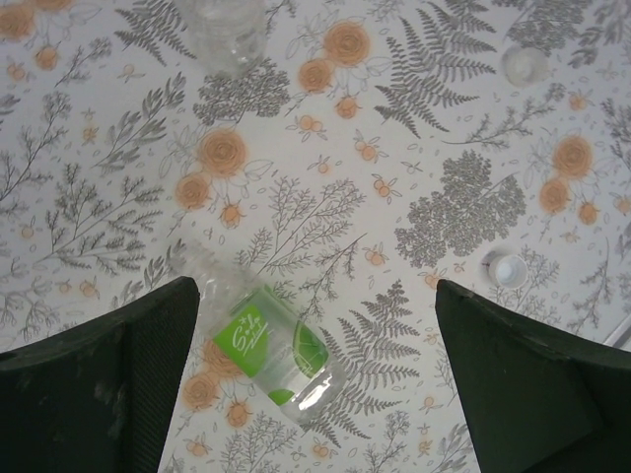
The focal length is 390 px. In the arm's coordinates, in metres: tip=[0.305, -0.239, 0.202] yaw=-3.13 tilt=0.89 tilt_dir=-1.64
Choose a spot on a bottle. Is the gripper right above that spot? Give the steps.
Bottle: at (248, 322)
Spot straight below the gripper: (297, 263)
Error right in the image ≈ -0.037 m
Error up in the image ≈ -0.041 m
Image right, in the arm's axes = (cos(yaw), sin(yaw)) = (cos(-3.13), sin(-3.13)) = (-1.000, -0.012)
Image up, in the arm's axes = (-sin(yaw), cos(yaw)) = (0.012, -1.000)
Move = error right × image right + error up × image up = -0.037 × (-1.000, -0.012) + (-0.041) × (0.012, -1.000) = (0.037, 0.041) m
New position = tip + move = (0.305, -0.239) + (0.037, 0.041) = (0.342, -0.198) m
Length of the move = √(0.037² + 0.041²) = 0.055 m
Lined up (within 0.02 m)? 0.055 ≥ 0.02, so no
